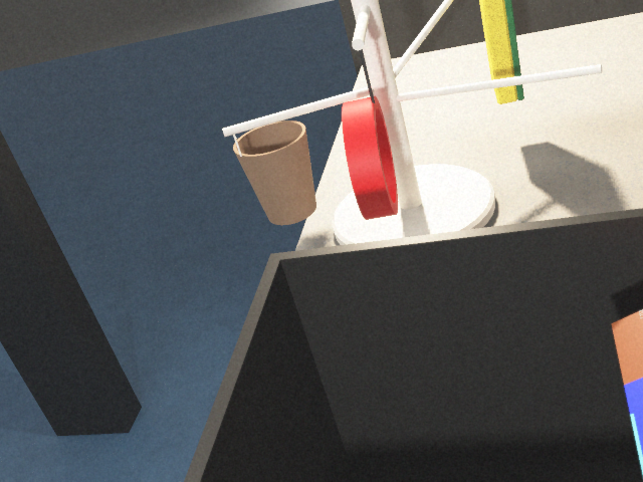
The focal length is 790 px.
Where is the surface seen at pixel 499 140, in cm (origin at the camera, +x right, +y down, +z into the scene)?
(18.9, -10.7, 83.9)

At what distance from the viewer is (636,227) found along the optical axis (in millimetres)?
375

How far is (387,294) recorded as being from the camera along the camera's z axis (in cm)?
42.2

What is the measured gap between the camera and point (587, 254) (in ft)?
1.272

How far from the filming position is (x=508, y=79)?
636 millimetres

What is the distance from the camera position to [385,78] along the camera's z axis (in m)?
0.672

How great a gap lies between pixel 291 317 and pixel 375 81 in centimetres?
31.1

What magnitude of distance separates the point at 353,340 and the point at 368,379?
30 mm

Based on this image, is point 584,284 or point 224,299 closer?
point 584,284

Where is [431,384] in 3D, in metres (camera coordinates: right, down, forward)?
(0.063, 0.082, 0.453)

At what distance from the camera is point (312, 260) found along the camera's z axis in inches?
16.43

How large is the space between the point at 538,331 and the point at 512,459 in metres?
0.101

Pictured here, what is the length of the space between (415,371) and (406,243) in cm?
8.7

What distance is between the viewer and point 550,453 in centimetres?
46.8

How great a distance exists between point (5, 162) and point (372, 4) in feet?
4.043

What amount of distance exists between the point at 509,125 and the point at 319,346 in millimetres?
496

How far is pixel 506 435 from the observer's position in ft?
1.526

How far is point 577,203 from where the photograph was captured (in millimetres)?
702

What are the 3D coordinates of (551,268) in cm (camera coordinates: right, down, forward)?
(11.5, 1.4, 39.6)
